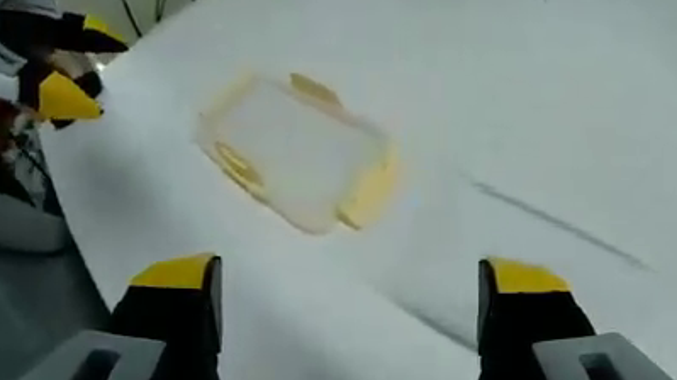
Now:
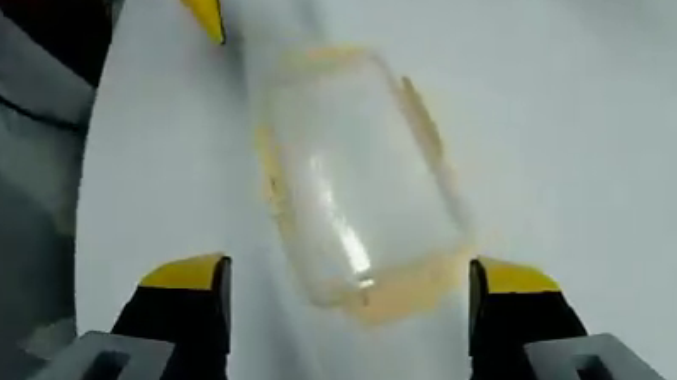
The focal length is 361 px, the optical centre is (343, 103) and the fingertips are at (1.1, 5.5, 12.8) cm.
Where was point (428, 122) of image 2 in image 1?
[321, 91]
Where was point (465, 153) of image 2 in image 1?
[355, 99]
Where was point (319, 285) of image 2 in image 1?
[308, 221]
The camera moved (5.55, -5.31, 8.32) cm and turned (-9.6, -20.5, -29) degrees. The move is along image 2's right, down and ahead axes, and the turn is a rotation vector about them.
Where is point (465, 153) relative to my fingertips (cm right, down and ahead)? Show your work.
Match in image 1: (355, 99)
Lens distortion: small
Without the rotation = (355, 99) rotated by (9.6, 20.5, 29) degrees = (504, 79)
Shift in y = 79 - 153 = -74 px
Pixels from centre = 79 - 103 = -24 px
Depth = (focal length * move down - pixels from centre * move ahead) / shift = (361 * (-5.31) - (-24) * 8.32) / (-74) = (-1916.91 - (-199.68)) / (-74) = -1717.23 / (-74) = 23.2 cm
Right of the camera ~ 8.2 cm
Down from the camera ~ 3.4 cm
From the fingertips = (right, down, depth) - fingertips = (8.2, 3.4, 23.2) - (1.1, 5.5, 12.8) = (7.1, -2.1, 10.4) cm
Between the fingers? no
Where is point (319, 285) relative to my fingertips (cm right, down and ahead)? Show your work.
Match in image 1: (308, 221)
Lens distortion: too large to triangulate
Estimated depth ~ 18.0 cm
Right of the camera ~ -1.3 cm
Down from the camera ~ 10.0 cm
From the fingertips = (right, down, depth) - fingertips = (-1.3, 10.0, 18.0) - (1.1, 5.5, 12.8) = (-2.4, 4.5, 5.2) cm
Between the fingers? no
